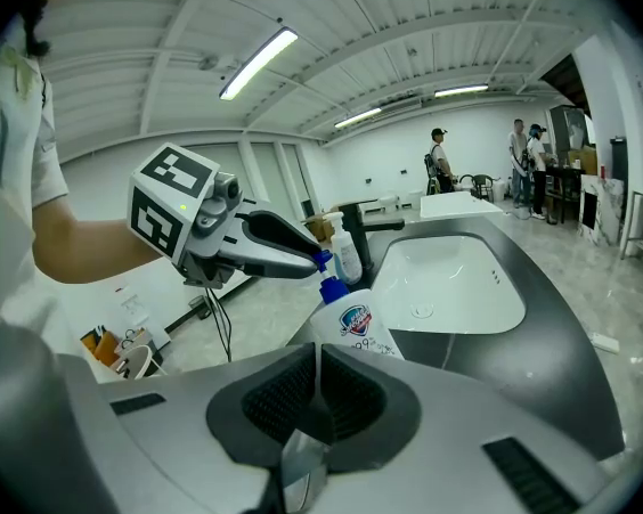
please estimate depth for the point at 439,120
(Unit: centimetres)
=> 329.0 cm
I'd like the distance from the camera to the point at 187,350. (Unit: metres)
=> 1.525 m
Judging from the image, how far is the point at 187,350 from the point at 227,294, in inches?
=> 46.4 in
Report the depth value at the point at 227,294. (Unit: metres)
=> 2.613 m
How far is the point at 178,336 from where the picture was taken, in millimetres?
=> 1801 mm
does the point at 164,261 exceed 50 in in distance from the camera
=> yes
